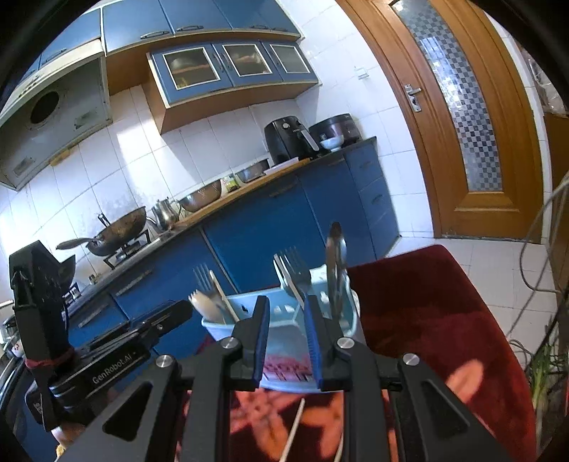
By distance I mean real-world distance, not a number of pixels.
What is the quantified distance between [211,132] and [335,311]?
1326 millimetres

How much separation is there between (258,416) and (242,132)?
1.48 m

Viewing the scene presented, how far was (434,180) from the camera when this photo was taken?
3.675 ft

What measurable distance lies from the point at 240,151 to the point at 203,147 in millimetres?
250

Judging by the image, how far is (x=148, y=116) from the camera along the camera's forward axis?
918 millimetres

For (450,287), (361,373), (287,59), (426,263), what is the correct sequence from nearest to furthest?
(361,373) < (450,287) < (426,263) < (287,59)

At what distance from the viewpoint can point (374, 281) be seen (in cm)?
41.7

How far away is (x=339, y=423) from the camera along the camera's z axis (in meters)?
0.19

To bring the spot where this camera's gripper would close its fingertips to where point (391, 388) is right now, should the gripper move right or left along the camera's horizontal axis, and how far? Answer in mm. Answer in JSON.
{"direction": "right", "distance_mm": 40}

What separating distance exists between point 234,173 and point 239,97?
487 millimetres

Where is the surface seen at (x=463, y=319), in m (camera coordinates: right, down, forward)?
(0.263, 0.107, 0.229)

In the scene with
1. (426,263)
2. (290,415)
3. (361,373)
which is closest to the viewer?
(361,373)

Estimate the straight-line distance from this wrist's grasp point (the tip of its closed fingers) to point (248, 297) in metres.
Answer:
0.18

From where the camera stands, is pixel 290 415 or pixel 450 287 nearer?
pixel 290 415

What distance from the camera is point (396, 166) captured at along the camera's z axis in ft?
4.23

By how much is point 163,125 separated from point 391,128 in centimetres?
137.2

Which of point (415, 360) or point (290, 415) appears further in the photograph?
point (290, 415)

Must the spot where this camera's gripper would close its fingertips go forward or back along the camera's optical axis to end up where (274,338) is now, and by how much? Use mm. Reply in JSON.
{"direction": "forward", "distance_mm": 89}

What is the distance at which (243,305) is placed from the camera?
1.001 ft

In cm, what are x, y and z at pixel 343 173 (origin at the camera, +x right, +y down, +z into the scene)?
(31.3, -39.9, 110.9)

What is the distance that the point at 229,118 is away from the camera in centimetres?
122.8

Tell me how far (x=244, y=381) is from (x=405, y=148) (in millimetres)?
1530

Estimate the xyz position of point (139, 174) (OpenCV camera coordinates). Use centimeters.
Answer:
(-79.1, -39.7, 94.9)

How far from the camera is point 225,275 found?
29.78 inches

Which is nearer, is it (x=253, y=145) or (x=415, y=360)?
(x=415, y=360)

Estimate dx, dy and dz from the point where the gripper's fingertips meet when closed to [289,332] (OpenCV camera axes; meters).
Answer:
(0.003, 0.049, 0.078)

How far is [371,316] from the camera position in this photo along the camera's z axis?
340mm
